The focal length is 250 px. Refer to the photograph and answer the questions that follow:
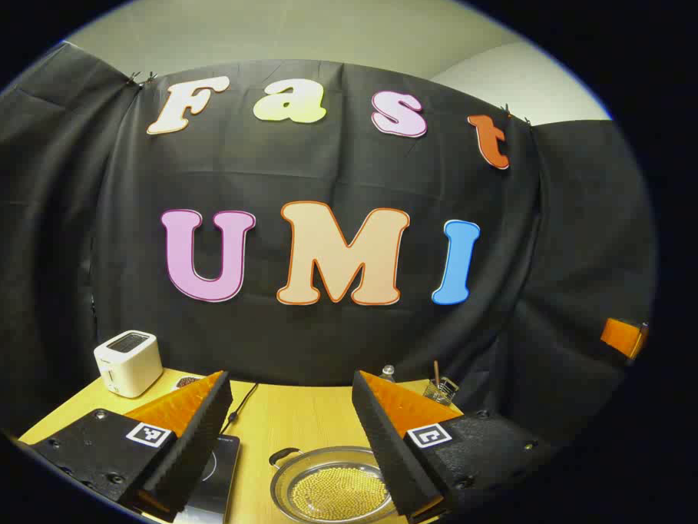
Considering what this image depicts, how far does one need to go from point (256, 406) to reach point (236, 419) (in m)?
0.079

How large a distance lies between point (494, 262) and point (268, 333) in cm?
76.7

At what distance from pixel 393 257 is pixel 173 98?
934 mm

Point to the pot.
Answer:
[331, 489]

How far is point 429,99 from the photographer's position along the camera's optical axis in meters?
0.692

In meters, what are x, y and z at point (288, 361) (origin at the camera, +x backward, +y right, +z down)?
(-0.624, -0.160, 0.320)

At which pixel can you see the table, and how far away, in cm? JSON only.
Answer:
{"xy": [292, 416], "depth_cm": 50.0}

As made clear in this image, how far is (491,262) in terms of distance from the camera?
29.14 inches

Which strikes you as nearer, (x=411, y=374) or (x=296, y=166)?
(x=296, y=166)

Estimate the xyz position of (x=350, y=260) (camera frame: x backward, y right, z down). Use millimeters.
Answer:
(-625, 4, -6)

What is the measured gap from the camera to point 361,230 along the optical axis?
0.629 metres

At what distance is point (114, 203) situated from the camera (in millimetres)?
479

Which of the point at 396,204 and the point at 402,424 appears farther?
the point at 396,204

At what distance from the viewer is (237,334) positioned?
0.591 m

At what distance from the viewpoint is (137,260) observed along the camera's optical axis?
1.685 feet

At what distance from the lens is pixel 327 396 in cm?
62.0

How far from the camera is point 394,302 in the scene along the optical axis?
66.5 cm

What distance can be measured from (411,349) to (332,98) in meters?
0.906
